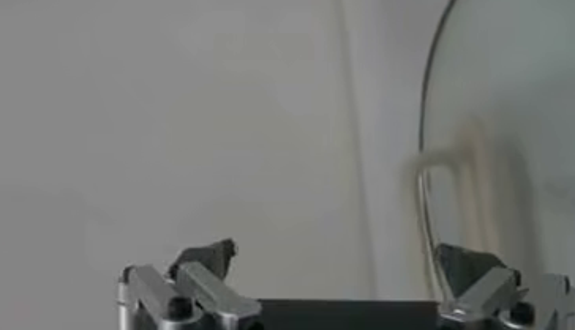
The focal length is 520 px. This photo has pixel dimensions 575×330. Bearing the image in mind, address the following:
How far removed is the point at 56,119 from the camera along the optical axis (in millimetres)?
597

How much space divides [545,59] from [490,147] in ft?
0.25

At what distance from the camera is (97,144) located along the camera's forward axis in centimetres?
60.2

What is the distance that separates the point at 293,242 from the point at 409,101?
262mm

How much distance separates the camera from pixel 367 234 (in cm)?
61.0

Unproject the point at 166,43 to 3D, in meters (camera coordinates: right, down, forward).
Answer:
(-0.140, -0.142, 0.603)

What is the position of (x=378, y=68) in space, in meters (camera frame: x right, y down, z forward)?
(0.087, -0.092, 0.487)

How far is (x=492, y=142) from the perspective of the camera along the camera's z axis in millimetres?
309

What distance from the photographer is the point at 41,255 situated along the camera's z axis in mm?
604

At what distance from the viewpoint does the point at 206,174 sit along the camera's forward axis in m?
0.61

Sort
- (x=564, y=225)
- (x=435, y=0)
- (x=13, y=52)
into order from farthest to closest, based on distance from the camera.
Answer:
(x=13, y=52), (x=435, y=0), (x=564, y=225)

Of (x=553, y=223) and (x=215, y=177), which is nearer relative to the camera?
(x=553, y=223)

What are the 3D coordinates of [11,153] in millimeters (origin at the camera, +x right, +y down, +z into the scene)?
(-307, -13, 596)

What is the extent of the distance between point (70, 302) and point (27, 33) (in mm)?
305

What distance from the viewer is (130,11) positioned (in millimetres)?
597

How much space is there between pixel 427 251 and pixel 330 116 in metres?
0.24

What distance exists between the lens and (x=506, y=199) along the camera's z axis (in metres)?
0.30

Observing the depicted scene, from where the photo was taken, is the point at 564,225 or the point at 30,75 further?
the point at 30,75

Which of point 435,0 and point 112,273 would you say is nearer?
point 435,0

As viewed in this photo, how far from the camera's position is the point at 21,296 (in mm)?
604

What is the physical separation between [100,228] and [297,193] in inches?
8.96

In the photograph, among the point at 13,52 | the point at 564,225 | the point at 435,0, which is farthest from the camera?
the point at 13,52

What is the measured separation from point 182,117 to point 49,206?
176 millimetres
